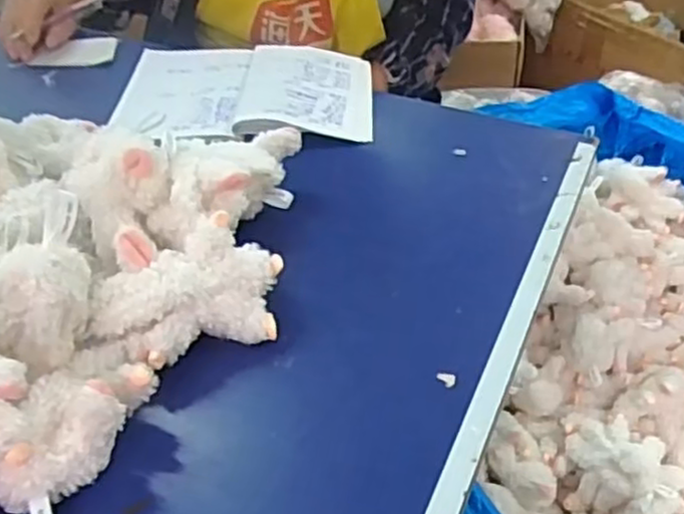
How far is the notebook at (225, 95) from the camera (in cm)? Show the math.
Opposite edges: (123, 90), (372, 96)
True size ≈ 27.4 cm
Apparent size = √((372 - 123)² + (96 - 90)²) = 249 px
Focal length ≈ 730 px
Depth = focal length × true size / apparent size = 730 × 27.4 / 249 = 80.3 cm
